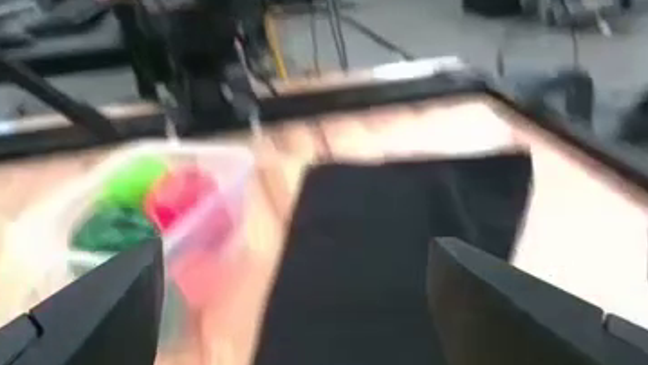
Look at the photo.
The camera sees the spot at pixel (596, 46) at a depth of 3.92 m.
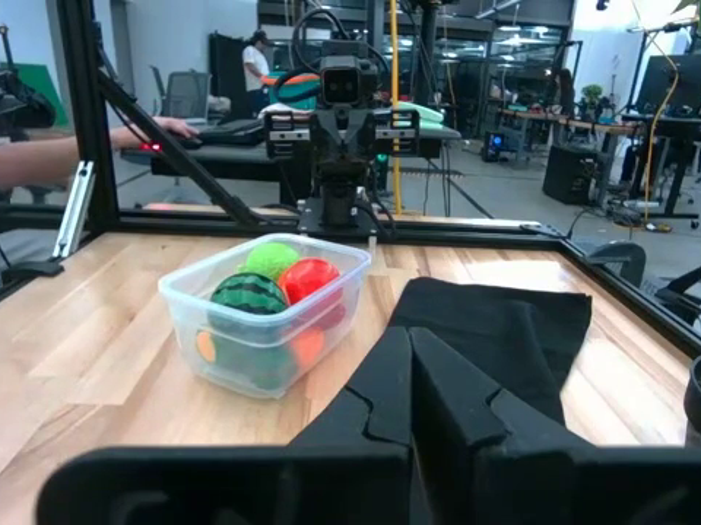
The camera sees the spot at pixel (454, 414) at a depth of 0.07 m.
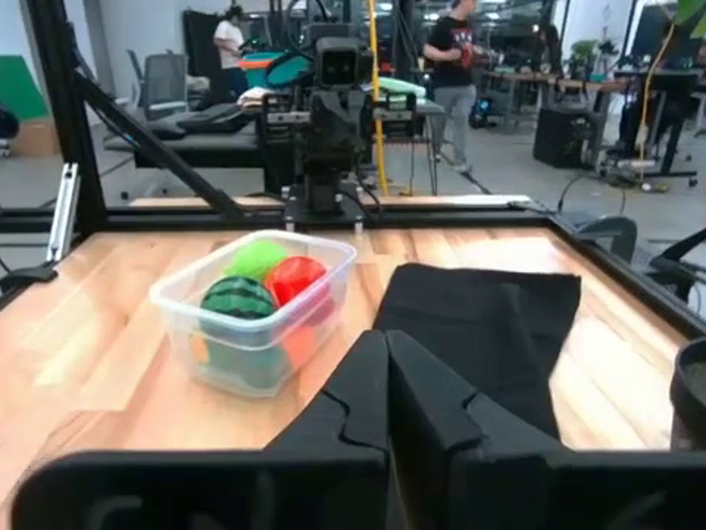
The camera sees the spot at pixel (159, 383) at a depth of 0.40 m.
